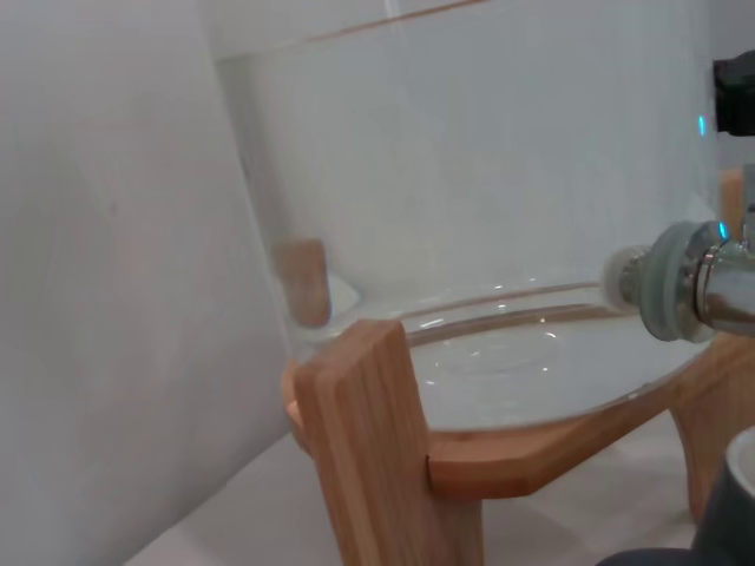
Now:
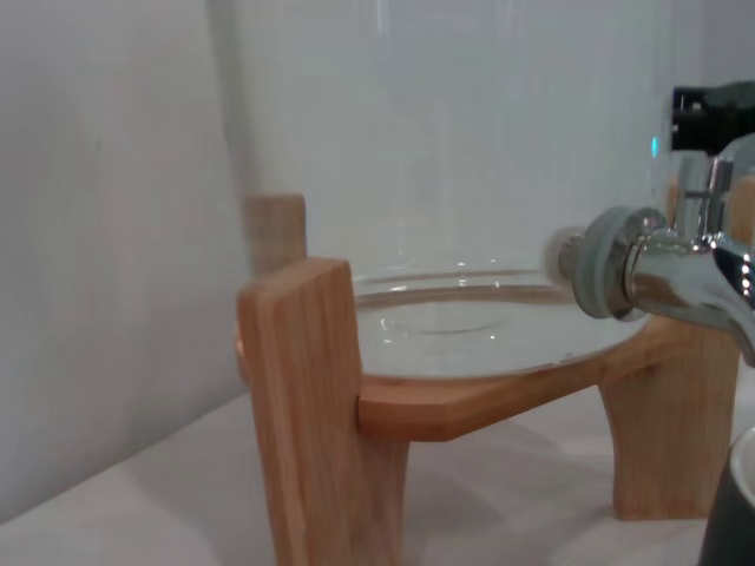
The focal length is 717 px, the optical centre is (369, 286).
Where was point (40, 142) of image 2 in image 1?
[53, 213]
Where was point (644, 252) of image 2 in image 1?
[714, 271]
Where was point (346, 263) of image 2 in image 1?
[399, 324]
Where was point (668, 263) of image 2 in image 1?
[741, 279]
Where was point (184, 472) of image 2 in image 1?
[242, 525]
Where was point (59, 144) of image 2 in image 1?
[72, 212]
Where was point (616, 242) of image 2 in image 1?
[682, 264]
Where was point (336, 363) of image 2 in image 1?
[403, 429]
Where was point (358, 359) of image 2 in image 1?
[423, 419]
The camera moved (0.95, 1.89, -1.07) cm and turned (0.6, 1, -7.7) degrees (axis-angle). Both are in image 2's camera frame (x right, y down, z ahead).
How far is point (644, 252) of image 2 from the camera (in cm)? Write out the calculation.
Match in image 1: (714, 271)
Lens distortion: small
Without the rotation = (714, 271) rotated by (-0.6, -1, 7.7) degrees = (697, 324)
Shift in y = 324 - 252 = 72 px
Pixels from centre = 324 - 286 = 38 px
Depth = (focal length × move down - pixels from centre × move ahead) / shift = (717 × 1.89 - 38 × (-1.07)) / 72 = (1355.13 - (-40.66)) / 72 = 1395.79 / 72 = 19.4 cm
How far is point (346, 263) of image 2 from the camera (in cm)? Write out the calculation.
Match in image 1: (399, 324)
Lens distortion: small
Without the rotation = (399, 324) rotated by (-0.6, -1, 7.7) degrees = (381, 334)
Shift in y = 334 - 263 = 71 px
Pixels from centre = 334 - 286 = 48 px
Depth = (focal length × move down - pixels from centre × move ahead) / shift = (717 × 1.89 - 48 × (-1.07)) / 71 = (1355.13 - (-51.36)) / 71 = 1406.49 / 71 = 19.8 cm
